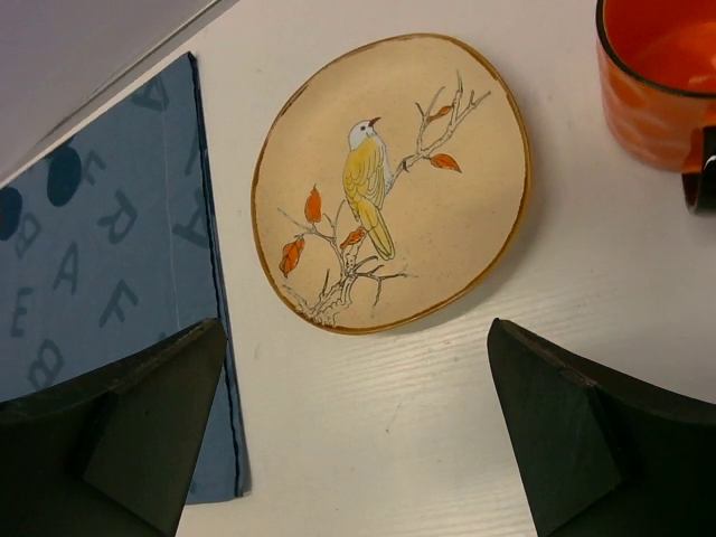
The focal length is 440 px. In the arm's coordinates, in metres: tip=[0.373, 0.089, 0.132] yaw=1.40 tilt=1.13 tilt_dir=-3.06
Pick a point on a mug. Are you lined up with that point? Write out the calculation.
Mug: pixel (657, 44)
Where the gripper would land, going straight down: (463, 342)
Error right in the picture ≈ 0.117 m
Error up in the picture ≈ 0.157 m
Picture right, in the arm's axes = (cos(yaw), sin(yaw)) = (cos(1.40), sin(1.40)) = (0.170, 0.985)
Picture up, in the arm's axes = (-sin(yaw), cos(yaw)) = (-0.985, 0.170)
Move = error right · picture right + error up · picture up = 0.117 · (0.170, 0.985) + 0.157 · (-0.985, 0.170) = (-0.135, 0.142) m
New position = tip + move = (0.373, 0.089) + (-0.135, 0.142) = (0.238, 0.231) m
Length of the move = √((-0.135)² + 0.142²) = 0.196 m
Lined up (within 0.02 m)? 0.196 ≥ 0.02, so no
